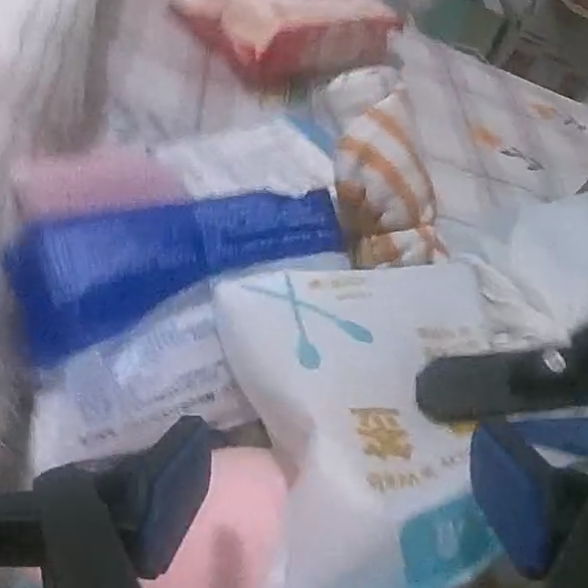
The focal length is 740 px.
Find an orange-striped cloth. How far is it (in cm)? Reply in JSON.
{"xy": [382, 179], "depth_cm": 31.3}
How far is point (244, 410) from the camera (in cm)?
23.8
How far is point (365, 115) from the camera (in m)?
0.313
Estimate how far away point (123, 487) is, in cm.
10.2
